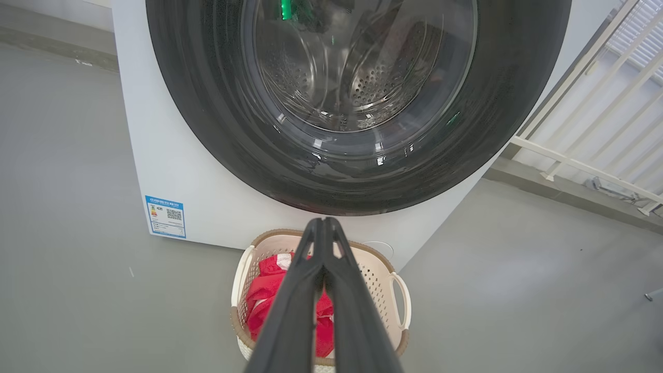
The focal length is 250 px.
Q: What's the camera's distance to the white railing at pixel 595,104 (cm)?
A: 124 cm
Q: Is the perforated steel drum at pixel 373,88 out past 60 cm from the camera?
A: No
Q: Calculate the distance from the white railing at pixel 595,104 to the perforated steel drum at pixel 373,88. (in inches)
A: 60 in
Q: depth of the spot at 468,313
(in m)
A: 0.68 m
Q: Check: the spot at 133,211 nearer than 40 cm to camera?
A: No
